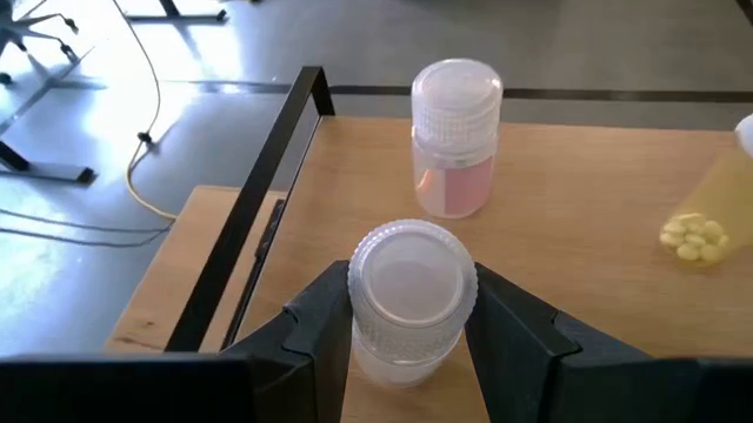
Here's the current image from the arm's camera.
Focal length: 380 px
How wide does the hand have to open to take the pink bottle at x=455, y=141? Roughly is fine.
3 centimeters
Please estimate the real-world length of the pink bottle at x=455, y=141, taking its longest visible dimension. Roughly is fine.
7 centimeters
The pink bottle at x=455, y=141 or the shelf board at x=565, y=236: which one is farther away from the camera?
the shelf board
